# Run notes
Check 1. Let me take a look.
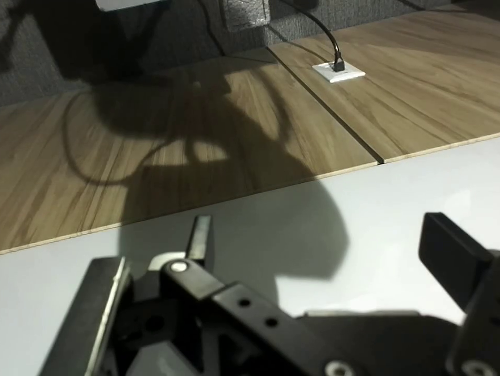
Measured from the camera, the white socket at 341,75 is 89.2 cm away.
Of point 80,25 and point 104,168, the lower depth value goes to point 104,168.
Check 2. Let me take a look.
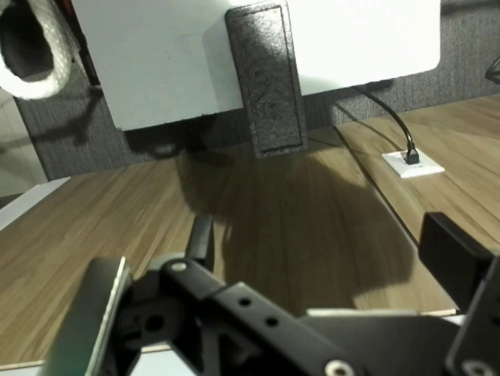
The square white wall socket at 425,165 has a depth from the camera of 78.3 cm.
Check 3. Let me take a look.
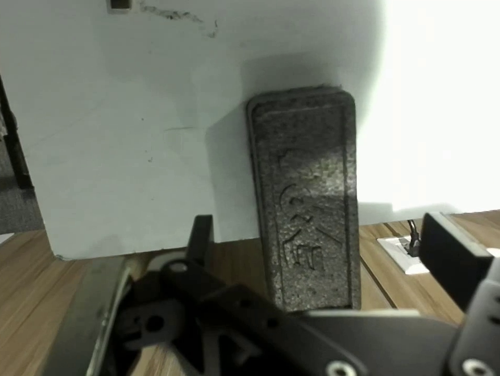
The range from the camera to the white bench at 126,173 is 21.7 cm.
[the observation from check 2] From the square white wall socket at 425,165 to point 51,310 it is 72.7 cm.
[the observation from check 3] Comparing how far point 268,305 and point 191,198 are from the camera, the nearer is point 268,305.
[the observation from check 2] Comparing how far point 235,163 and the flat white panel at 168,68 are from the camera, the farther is point 235,163.
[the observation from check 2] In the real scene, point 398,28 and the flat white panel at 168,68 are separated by 19.8 cm, point to point.
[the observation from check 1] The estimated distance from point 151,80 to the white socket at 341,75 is 59.3 cm.
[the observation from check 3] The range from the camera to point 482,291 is 9.6 cm.
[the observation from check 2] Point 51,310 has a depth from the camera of 57.6 cm.
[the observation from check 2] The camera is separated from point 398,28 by 31.4 cm.
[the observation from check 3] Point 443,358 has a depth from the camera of 8.2 cm.
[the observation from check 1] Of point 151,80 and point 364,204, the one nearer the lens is point 364,204.
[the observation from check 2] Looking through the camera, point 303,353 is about 7.3 cm away.
